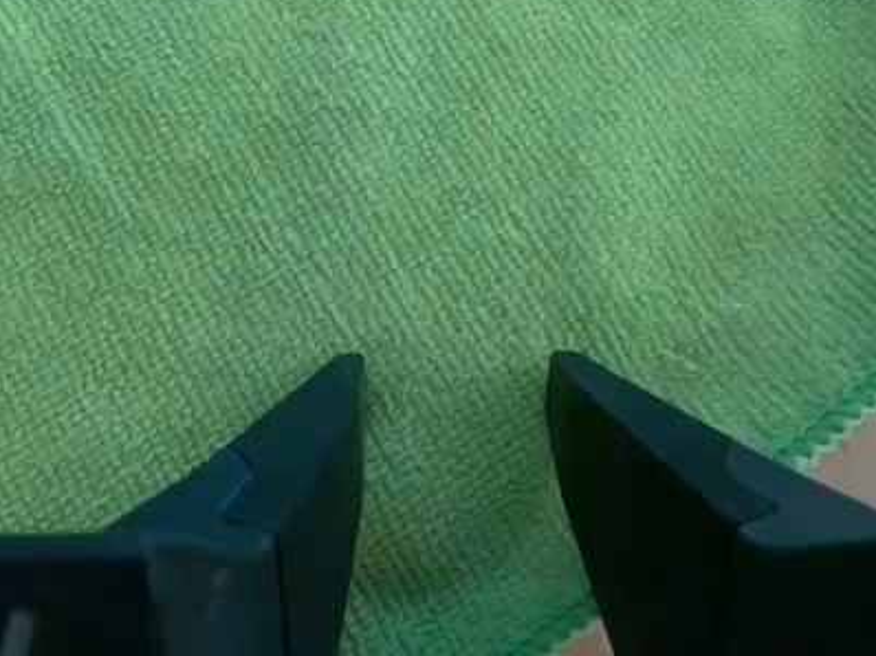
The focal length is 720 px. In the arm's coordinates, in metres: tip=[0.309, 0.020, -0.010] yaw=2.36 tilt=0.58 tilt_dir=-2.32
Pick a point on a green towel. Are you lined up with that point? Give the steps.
Green towel: pixel (340, 106)
Where the gripper would land: (459, 384)
Gap right in the picture ~ -0.020 m
Gap up in the picture ~ 0.045 m
Picture right, in the arm's axes = (cos(yaw), sin(yaw)) = (cos(2.36), sin(2.36)) = (-0.710, 0.704)
Picture up, in the arm's axes = (-sin(yaw), cos(yaw)) = (-0.704, -0.710)
Move = gap right * picture right + gap up * picture up = -0.020 * (-0.710, 0.704) + 0.045 * (-0.704, -0.710) = (-0.017, -0.046) m
Goal = tip + move = (0.309, 0.020) + (-0.017, -0.046) = (0.292, -0.026) m
Length of the move = sqrt((-0.017)**2 + (-0.046)**2) = 0.049 m
Lined up (within 0.02 m)? 0.049 >= 0.02, so no
